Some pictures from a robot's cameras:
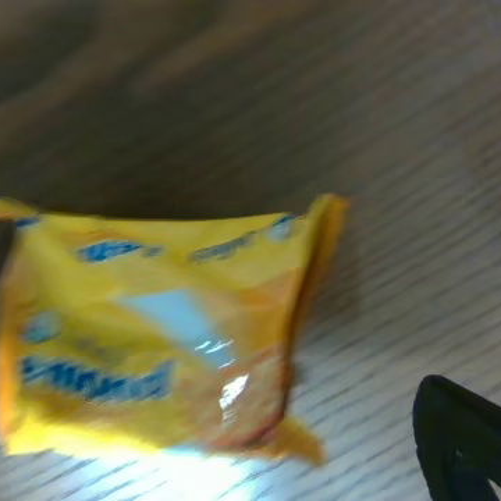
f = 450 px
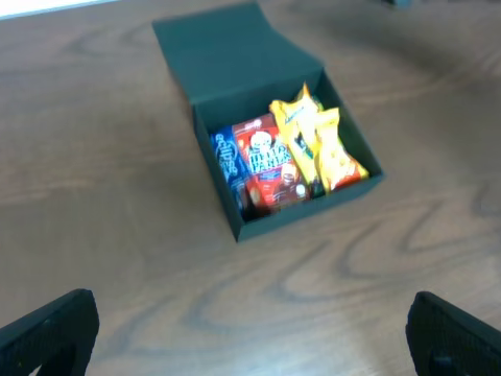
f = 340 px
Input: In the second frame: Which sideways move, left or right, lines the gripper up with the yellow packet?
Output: Right
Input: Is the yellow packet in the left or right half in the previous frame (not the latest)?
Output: Left
